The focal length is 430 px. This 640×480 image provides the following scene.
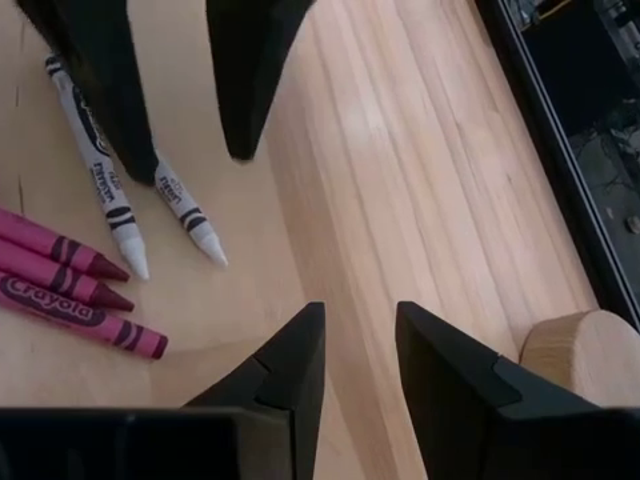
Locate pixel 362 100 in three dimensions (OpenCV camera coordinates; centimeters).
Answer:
(2.5, -8.3, 25.8)

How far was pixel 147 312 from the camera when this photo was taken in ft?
0.480

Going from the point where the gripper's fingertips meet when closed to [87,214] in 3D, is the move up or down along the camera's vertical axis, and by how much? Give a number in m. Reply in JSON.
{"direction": "up", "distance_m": 0.028}

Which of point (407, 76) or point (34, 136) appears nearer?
point (34, 136)

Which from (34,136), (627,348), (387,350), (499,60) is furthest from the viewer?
(499,60)

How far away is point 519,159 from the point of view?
1.145 ft

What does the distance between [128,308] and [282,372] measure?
0.299 feet

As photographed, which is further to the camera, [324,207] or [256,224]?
[324,207]

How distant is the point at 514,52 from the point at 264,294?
0.350 meters

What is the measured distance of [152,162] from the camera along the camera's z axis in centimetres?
13.5

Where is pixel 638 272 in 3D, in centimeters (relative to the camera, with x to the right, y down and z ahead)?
(180.9, 18.5, 241.4)

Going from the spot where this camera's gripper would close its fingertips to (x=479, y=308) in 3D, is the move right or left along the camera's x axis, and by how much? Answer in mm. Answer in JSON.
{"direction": "right", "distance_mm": 81}

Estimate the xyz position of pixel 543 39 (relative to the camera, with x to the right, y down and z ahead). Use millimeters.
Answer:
(1047, -941, 2000)

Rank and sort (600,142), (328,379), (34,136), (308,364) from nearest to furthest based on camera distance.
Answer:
1. (308,364)
2. (34,136)
3. (328,379)
4. (600,142)

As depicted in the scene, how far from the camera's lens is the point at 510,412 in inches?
2.22

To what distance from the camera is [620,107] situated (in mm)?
1912

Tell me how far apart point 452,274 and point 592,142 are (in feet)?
9.351

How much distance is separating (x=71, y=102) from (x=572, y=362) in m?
0.263

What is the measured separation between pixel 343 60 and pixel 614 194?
2795 millimetres

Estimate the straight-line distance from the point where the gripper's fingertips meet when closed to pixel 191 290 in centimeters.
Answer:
7.6

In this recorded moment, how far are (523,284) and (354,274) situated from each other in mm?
144

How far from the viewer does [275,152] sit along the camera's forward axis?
205 millimetres

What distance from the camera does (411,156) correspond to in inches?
10.46

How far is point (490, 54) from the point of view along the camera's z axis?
39.3 centimetres

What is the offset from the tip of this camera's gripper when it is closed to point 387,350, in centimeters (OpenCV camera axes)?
(2.0, 3.2, 9.1)

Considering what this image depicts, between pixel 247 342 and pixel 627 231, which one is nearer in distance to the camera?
pixel 247 342

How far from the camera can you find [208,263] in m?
0.165
